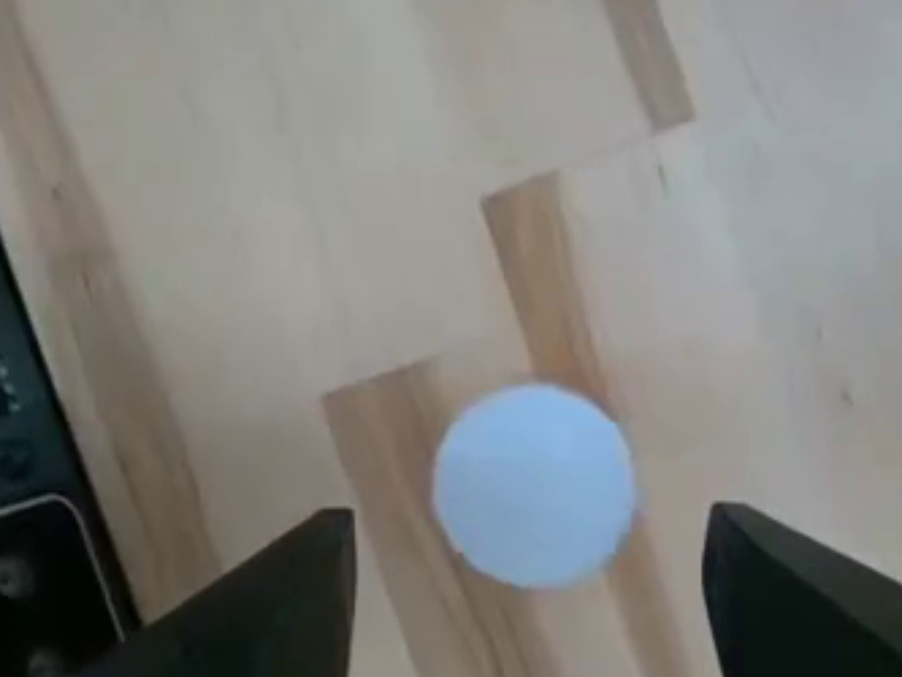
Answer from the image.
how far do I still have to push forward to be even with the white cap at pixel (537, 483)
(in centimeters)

0.6 cm.

